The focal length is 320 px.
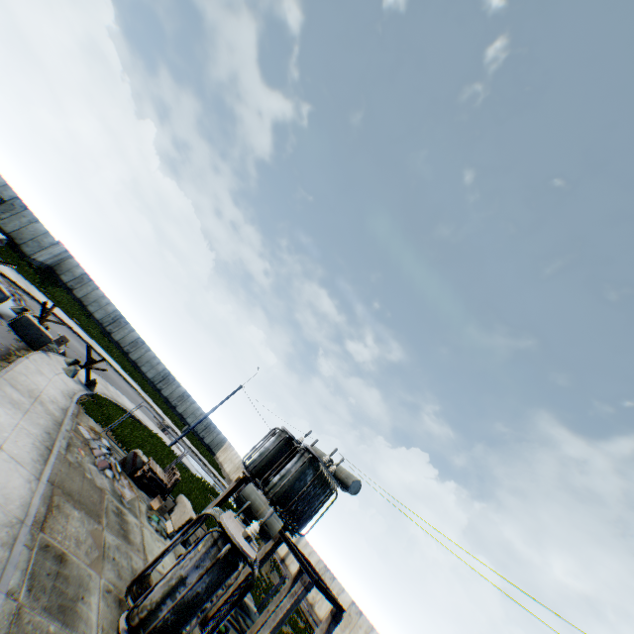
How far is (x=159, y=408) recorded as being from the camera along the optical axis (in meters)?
40.4

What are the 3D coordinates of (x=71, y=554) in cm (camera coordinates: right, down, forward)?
(-591, 572, 764)

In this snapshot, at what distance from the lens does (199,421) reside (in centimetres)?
2770

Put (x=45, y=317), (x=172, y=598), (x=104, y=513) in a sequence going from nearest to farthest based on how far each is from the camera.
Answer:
(x=172, y=598) → (x=104, y=513) → (x=45, y=317)

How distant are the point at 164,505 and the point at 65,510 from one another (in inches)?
268

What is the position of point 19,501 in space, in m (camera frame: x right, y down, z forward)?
(-6.93, 4.30, 7.38)

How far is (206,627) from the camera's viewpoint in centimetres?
834

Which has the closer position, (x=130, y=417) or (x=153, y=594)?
(x=153, y=594)

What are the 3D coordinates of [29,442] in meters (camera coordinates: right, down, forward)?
(-8.58, 3.74, 9.45)

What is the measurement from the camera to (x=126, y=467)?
14445mm

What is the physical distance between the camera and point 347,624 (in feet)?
81.8

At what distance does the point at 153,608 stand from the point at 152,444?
1642cm

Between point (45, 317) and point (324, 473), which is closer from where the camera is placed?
point (324, 473)

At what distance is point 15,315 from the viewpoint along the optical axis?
17500mm

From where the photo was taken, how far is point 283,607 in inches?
382

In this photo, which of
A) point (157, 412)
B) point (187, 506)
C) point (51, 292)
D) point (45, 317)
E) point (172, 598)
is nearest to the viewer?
point (172, 598)

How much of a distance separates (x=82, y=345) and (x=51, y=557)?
25.3 m

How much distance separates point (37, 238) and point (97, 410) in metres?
23.8

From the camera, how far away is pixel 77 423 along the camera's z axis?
13.7 meters

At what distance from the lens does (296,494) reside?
14.0m

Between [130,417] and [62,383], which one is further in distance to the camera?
[130,417]

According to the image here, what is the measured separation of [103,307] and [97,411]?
108 feet

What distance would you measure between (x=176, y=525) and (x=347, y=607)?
20060mm
